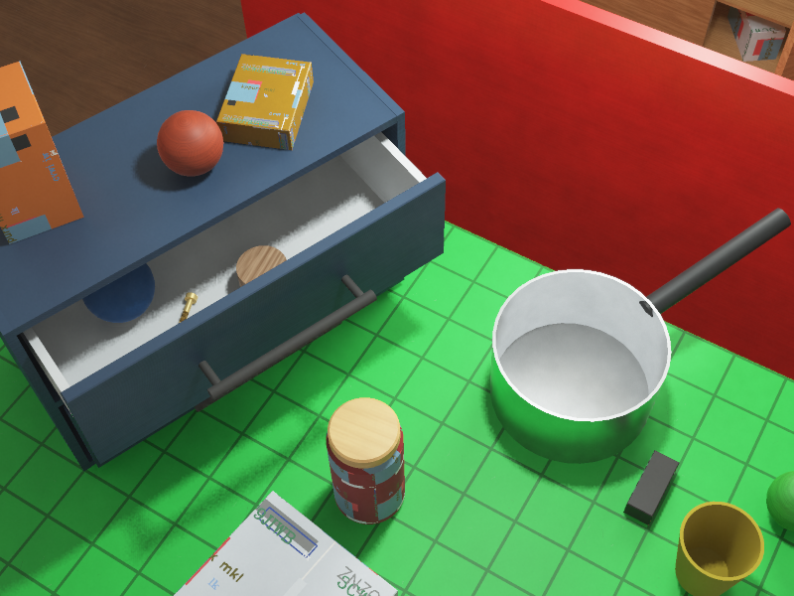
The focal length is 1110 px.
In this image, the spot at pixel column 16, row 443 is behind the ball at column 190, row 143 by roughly 18.7 centimetres.
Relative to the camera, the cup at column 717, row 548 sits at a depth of 103.5 centimetres.
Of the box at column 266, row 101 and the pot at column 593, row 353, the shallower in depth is the box.
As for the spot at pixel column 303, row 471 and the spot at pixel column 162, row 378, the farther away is the spot at pixel column 303, row 471.
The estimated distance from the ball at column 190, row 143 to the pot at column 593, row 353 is 48.0 centimetres.
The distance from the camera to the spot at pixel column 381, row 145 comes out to 103.9 centimetres.
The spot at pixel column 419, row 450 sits 110.7 centimetres from the camera.
